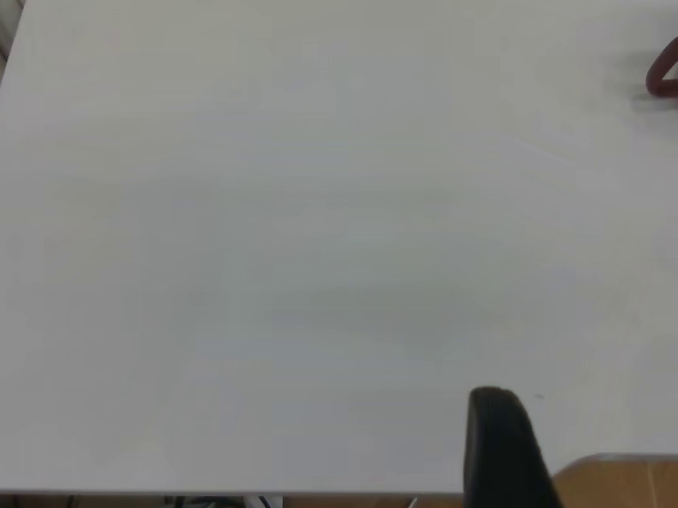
Operator: How far off is the spot at 641,36 from whoever took this picture?
(A) 58.9 cm (B) 106.2 cm
Robot: (A)
Operator: Check whether the distance from the camera to the spot at 190,315 exceeds 40 cm.
(A) No (B) Yes
Robot: (B)
Operator: How far off is the spot at 439,461 from whoever took this picture?
(A) 69.3 cm (B) 44.9 cm
Robot: (B)
Operator: Depth reading at the spot at 171,322?
(A) 208.1 cm (B) 50.0 cm (C) 424.4 cm (D) 102.0 cm
Robot: (B)
Operator: distance camera the spot at 645,218
(A) 51.6 cm (B) 106.7 cm
Robot: (A)
Operator: What's the camera's distance to the spot at 581,63?
(A) 27.5 cm (B) 58.0 cm
Robot: (B)
Operator: Depth to the spot at 228,87, please.
(A) 103.1 cm (B) 58.9 cm
Robot: (B)
